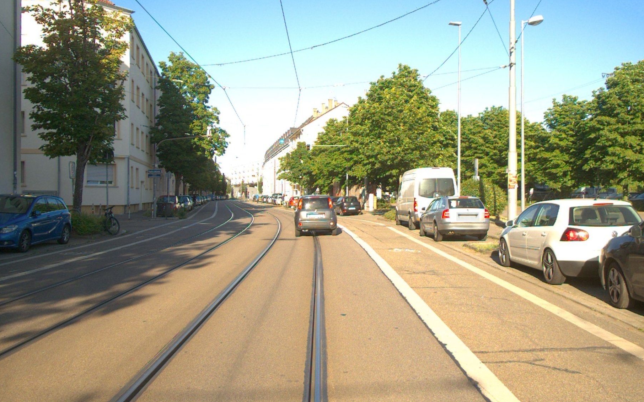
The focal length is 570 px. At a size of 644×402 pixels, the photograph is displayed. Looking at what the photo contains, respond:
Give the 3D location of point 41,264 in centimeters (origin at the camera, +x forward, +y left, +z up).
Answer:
(1372, 664, -143)

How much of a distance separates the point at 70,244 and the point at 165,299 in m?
12.4

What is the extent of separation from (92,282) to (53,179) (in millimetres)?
30756

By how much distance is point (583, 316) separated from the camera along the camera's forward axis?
7.45 metres

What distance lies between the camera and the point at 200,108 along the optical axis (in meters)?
52.9

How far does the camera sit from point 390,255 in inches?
565

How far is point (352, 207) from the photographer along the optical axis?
44.6 m

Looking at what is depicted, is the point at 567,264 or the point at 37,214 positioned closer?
the point at 567,264

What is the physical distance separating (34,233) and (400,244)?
10763mm

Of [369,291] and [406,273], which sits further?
[406,273]

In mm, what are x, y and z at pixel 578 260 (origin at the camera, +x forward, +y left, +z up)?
(9575, -4296, -954)

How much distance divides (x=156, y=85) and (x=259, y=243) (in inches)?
1891

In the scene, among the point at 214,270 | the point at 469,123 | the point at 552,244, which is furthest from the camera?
the point at 469,123

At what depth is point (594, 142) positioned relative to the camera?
4952 cm

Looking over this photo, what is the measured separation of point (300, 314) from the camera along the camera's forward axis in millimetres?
7451

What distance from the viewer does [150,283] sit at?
403 inches

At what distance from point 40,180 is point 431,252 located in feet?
103

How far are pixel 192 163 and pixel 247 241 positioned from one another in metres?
35.8

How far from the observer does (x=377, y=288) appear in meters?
9.53

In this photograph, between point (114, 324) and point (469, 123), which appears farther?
point (469, 123)

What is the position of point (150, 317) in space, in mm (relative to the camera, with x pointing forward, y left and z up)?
(7395, 2195, -1423)

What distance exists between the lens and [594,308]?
8.16 m

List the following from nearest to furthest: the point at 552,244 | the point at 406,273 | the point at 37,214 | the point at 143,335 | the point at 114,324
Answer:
1. the point at 143,335
2. the point at 114,324
3. the point at 552,244
4. the point at 406,273
5. the point at 37,214
